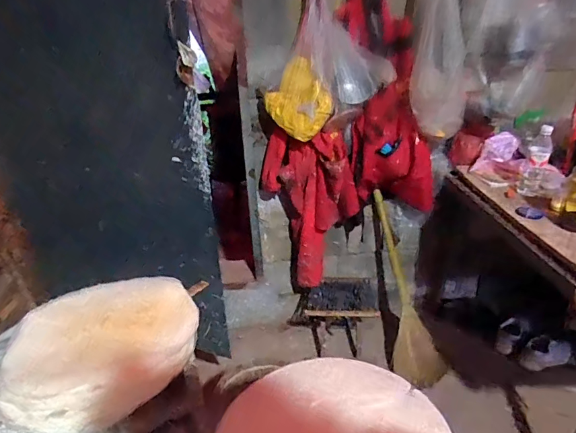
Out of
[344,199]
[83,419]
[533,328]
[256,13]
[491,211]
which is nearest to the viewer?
[83,419]

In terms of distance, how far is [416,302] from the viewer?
6.906ft

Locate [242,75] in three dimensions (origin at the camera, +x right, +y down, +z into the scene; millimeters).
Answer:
(-180, -562, 1645)

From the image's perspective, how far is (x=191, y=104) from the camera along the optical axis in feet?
3.823

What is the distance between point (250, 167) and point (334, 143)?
37.4 cm

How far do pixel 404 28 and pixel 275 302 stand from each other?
4.411ft

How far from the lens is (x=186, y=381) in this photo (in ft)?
3.250

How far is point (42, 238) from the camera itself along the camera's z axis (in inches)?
71.27

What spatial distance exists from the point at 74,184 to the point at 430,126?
1374 millimetres

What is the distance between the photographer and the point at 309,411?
71.0 cm

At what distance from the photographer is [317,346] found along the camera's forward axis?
204.1 cm

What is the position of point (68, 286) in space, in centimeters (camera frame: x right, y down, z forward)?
(-99.5, 31.8, 189.2)

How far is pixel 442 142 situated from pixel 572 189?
0.542 meters

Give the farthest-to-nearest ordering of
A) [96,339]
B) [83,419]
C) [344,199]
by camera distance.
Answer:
[344,199] > [96,339] > [83,419]

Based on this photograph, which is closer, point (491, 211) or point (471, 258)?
point (491, 211)

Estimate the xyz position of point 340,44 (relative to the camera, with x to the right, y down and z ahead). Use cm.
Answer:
(18.2, -59.1, 142.4)

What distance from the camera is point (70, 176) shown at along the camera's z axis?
157.4 cm

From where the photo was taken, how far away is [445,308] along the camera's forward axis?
6.985 feet

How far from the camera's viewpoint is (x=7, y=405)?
0.754 metres

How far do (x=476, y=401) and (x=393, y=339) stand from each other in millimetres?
389

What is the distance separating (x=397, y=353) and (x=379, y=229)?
1.808 feet

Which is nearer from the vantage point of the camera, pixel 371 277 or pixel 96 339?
pixel 96 339

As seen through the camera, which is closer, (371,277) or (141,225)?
(141,225)
